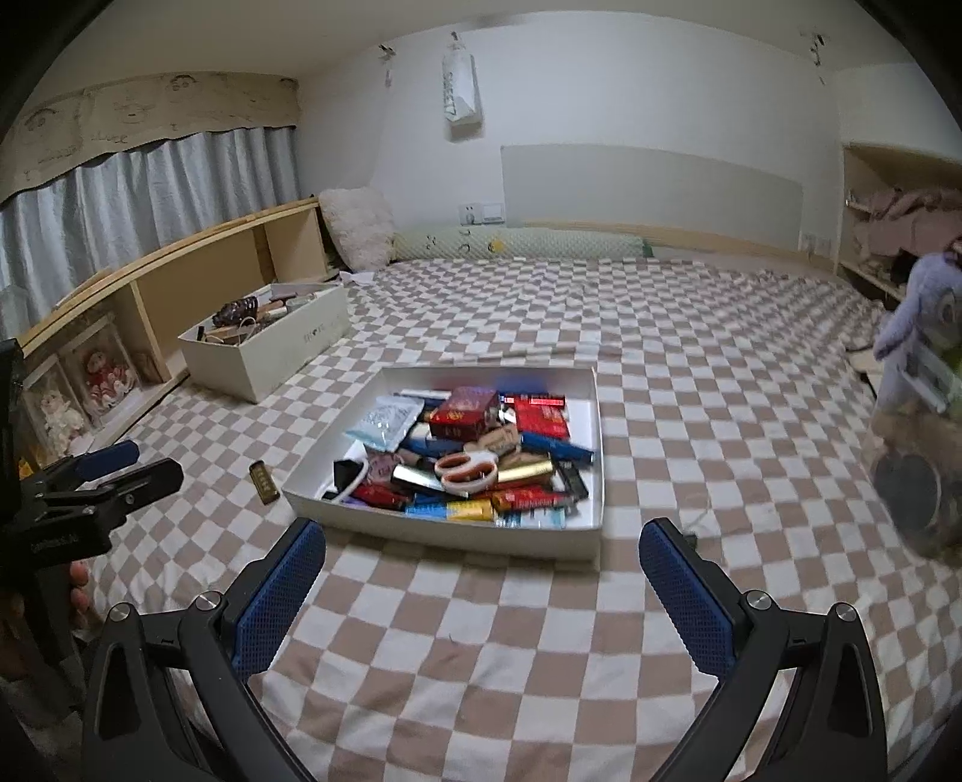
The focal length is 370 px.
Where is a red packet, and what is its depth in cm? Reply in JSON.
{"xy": [539, 419], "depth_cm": 42.6}
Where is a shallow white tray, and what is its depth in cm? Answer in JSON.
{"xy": [579, 541], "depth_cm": 27.6}
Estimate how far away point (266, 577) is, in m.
0.073
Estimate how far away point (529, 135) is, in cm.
101.1
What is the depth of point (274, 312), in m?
0.622
